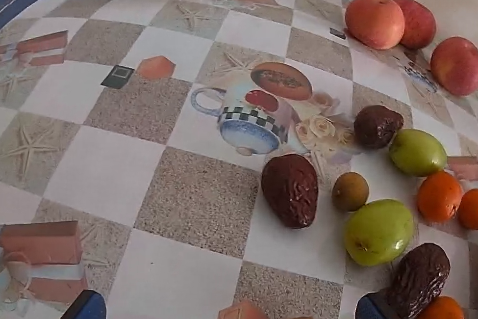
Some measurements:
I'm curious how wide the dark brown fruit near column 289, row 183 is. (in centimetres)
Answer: Best guess: 3.2 cm.
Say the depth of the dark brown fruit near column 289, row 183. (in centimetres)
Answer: That's 16.8 cm.
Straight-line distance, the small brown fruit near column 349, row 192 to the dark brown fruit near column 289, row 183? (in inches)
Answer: ~1.7 in
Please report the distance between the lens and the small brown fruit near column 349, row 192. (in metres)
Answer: Close to 0.180 m.
